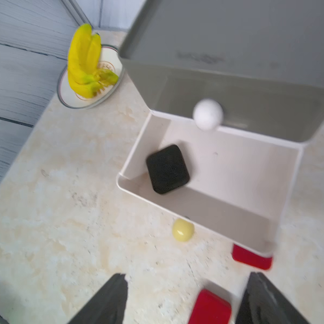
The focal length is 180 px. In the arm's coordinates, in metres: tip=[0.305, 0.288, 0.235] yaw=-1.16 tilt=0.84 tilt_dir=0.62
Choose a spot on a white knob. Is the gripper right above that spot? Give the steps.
White knob: pixel (208, 113)
Spot straight below the gripper: (220, 254)
Error right in the image ~ 0.009 m, after correcting for the viewing angle (in raw pixels, the point is left of the landing spot)
Error up in the image ~ 0.121 m
Image right, in the arm's axes = (cos(yaw), sin(yaw)) = (cos(-1.16), sin(-1.16)) = (0.399, -0.917)
Image up, in the arm's axes = (-sin(yaw), cos(yaw)) = (0.917, 0.399)
Move = error right * image right + error up * image up = 0.009 * (0.399, -0.917) + 0.121 * (0.917, 0.399) = (0.115, 0.040) m
Target = tip + move = (0.305, 0.288) + (0.115, 0.040) = (0.420, 0.328) m
Distance to move = sqrt(0.115**2 + 0.040**2) = 0.122 m
Lined up (within 0.02 m)? 0.122 >= 0.02, so no
